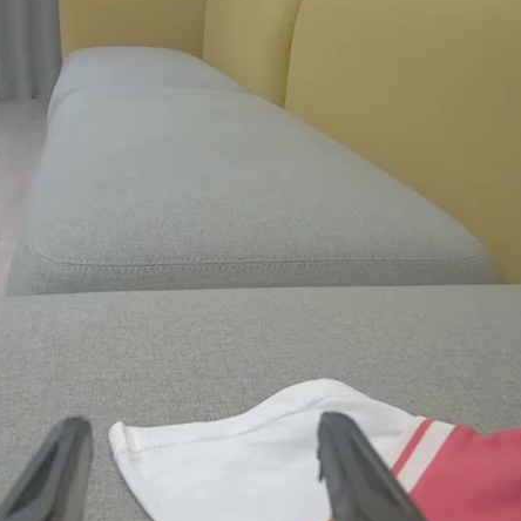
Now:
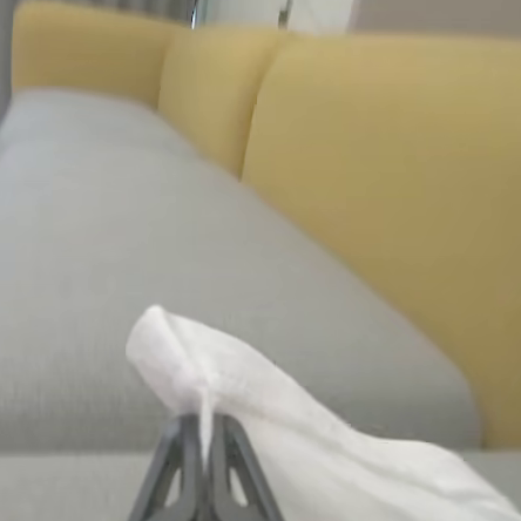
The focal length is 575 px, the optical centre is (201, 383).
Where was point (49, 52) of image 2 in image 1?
[95, 10]
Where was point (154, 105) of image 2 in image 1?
[198, 51]
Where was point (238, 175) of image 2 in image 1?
[280, 103]
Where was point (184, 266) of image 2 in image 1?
[223, 166]
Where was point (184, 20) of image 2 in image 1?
out of view
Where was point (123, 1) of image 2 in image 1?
out of view
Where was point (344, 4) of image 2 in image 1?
out of view
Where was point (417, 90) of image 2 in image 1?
out of view
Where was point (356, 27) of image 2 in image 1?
out of view
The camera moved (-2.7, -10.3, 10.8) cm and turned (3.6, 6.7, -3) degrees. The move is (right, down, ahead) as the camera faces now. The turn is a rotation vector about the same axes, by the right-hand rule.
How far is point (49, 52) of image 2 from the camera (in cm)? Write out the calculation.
In image 1: (95, 10)
Lens distortion: too large to triangulate
Estimated depth ≈ 241.2 cm
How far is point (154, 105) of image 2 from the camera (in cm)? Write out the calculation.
In image 1: (198, 51)
Lens distortion: small
Without the rotation = (198, 51) rotated by (-3.6, -6.7, 3) degrees = (148, 94)
Parallax in y = 94 − 105 = -11 px
Pixels from centre = 94 − 383 = -289 px
Depth = (focal length × move down − pixels from centre × move ahead) ÷ parallax = (575 × (-10.3) − (-289) × 10.8) ÷ (-11) = (-5922.5 − (-3121.2)) ÷ (-11) = -2801.3 ÷ (-11) = 254.7 cm
